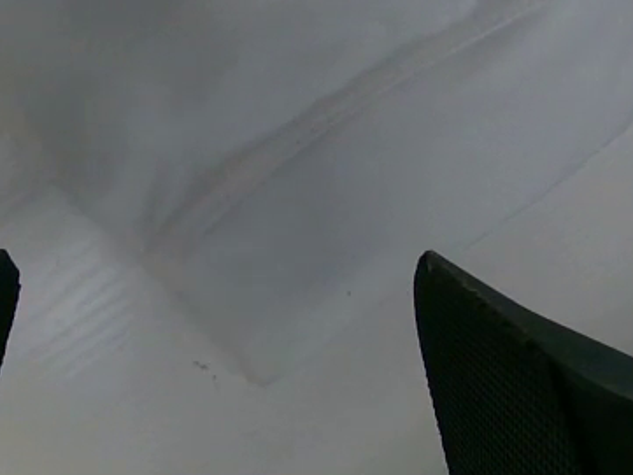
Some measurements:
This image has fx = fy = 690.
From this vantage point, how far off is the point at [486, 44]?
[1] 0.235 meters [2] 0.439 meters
1
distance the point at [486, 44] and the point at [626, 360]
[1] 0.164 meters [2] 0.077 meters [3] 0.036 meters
1
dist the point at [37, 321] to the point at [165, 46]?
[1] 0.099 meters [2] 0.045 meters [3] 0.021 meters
1
